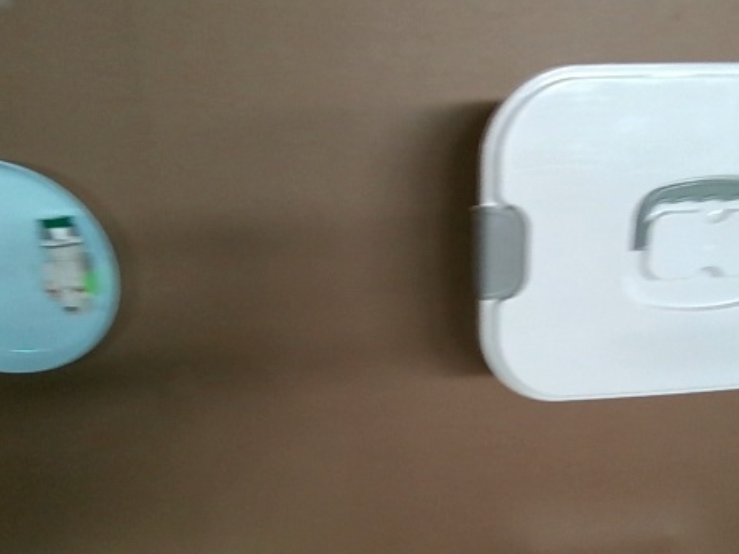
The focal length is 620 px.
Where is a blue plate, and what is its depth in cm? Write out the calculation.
Location: (18, 260)
Endpoints: (19, 166), (19, 371)
Apparent size = 371 - 166 = 205 px
Actual size ≈ 18.1 cm
Depth = focal length * actual size / apparent size = 620 * 18.1 / 205 = 54.7 cm
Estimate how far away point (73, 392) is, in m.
0.58
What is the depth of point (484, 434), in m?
0.66
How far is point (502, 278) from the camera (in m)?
0.44
